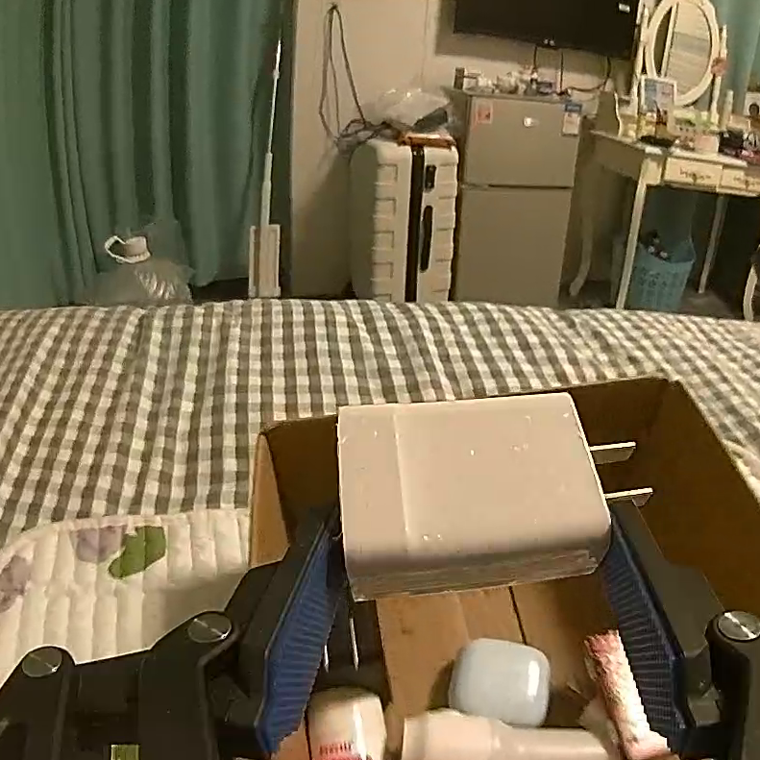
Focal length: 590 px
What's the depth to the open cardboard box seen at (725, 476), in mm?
In camera coordinates, the open cardboard box seen at (725, 476) has a depth of 266 mm.

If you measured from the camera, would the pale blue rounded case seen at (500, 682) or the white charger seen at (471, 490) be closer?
Comparing the pale blue rounded case seen at (500, 682) with the white charger seen at (471, 490), the nearer to the camera is the white charger.

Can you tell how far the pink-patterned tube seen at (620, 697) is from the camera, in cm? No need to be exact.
In this image, the depth of the pink-patterned tube seen at (620, 697) is roughly 23 cm.

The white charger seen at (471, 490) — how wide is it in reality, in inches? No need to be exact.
The real width of the white charger seen at (471, 490) is roughly 2 in.

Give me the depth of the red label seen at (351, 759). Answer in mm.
The red label seen at (351, 759) lies at roughly 208 mm from the camera.

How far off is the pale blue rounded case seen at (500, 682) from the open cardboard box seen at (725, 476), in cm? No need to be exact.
The estimated distance from the pale blue rounded case seen at (500, 682) to the open cardboard box seen at (725, 476) is 15 cm.

